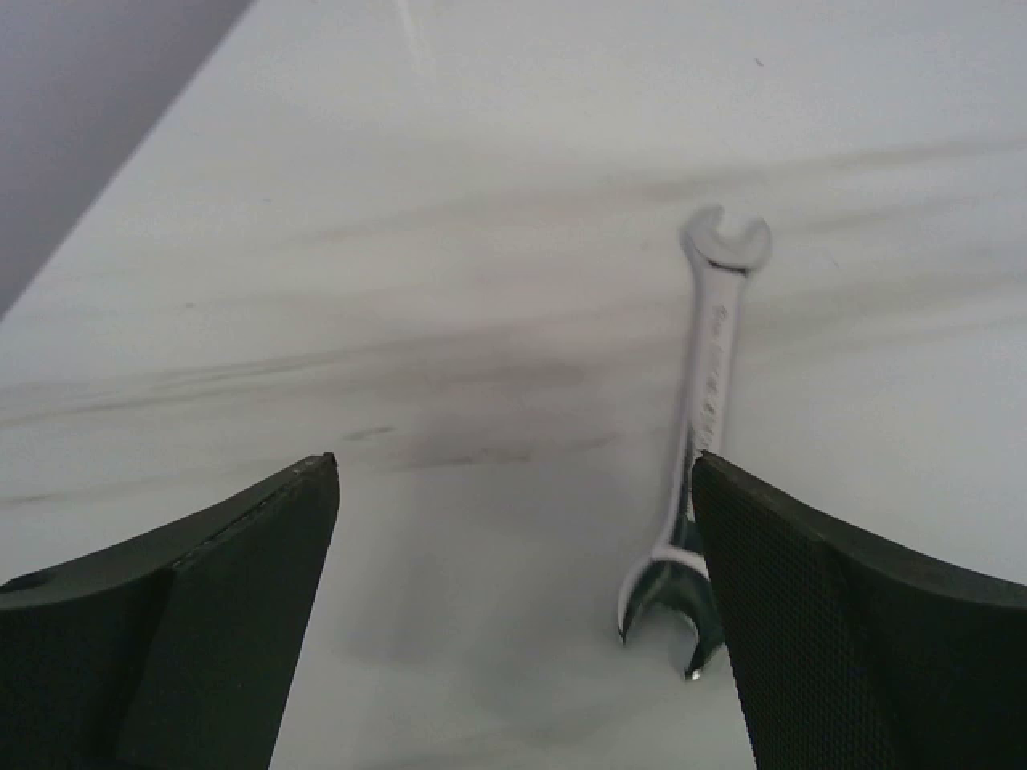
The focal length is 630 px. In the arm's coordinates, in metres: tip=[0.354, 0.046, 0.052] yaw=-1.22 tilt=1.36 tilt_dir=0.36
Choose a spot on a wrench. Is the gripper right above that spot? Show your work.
Wrench: at (711, 385)
Spot straight below the gripper: (504, 521)
Error right in the image ~ 0.068 m
Error up in the image ~ 0.042 m
Image right, in the arm's axes = (cos(yaw), sin(yaw)) = (cos(-1.22), sin(-1.22)) = (0.344, -0.939)
Image up, in the arm's axes = (-sin(yaw), cos(yaw)) = (0.939, 0.344)
Move = error right * image right + error up * image up = 0.068 * (0.344, -0.939) + 0.042 * (0.939, 0.344) = (0.063, -0.049) m
Target = tip + move = (0.354, 0.046) + (0.063, -0.049) = (0.417, -0.003) m
Distance to move = sqrt(0.063**2 + (-0.049)**2) = 0.080 m
Lined up (within 0.02 m)? 0.080 >= 0.02, so no
